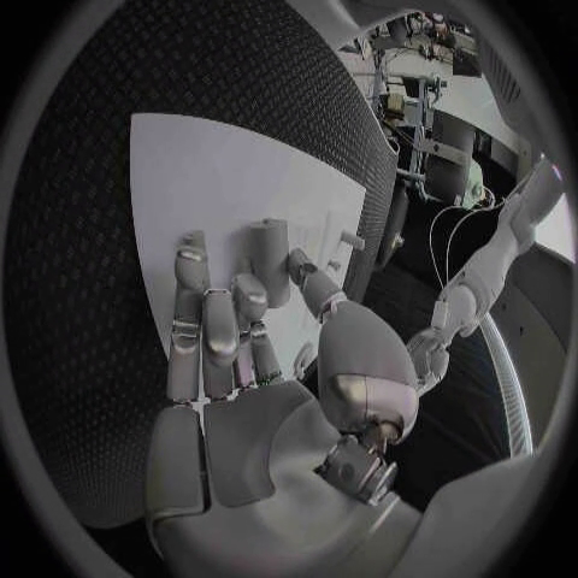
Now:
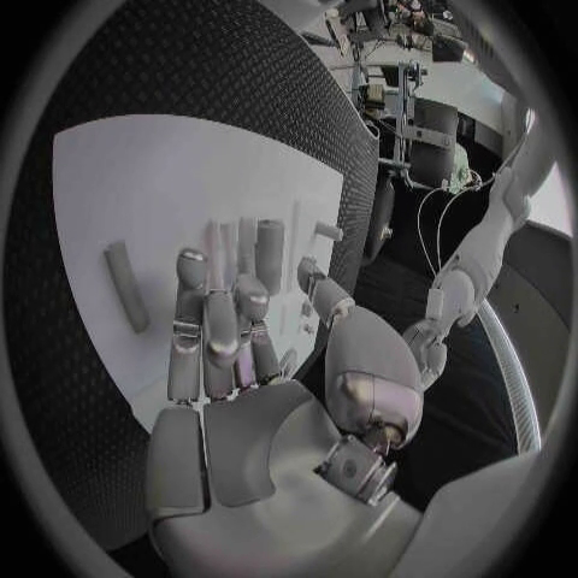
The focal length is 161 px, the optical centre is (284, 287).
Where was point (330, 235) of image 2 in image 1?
[353, 243]
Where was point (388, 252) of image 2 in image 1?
[399, 261]
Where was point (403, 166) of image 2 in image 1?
[419, 178]
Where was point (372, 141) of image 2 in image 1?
[392, 154]
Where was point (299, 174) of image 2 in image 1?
[330, 187]
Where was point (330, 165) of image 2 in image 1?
[352, 177]
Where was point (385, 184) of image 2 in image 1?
[400, 194]
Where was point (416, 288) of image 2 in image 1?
[424, 299]
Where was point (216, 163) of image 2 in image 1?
[269, 173]
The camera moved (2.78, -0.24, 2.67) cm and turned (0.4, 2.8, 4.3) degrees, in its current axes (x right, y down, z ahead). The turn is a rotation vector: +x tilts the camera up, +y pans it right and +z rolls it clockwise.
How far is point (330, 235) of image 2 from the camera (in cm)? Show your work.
Same point in image 1: (353, 243)
Lens distortion: too large to triangulate
Depth ≈ 22.8 cm
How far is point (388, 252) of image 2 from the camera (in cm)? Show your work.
Same point in image 1: (399, 261)
Lens distortion: too large to triangulate
Depth ≈ 223.9 cm
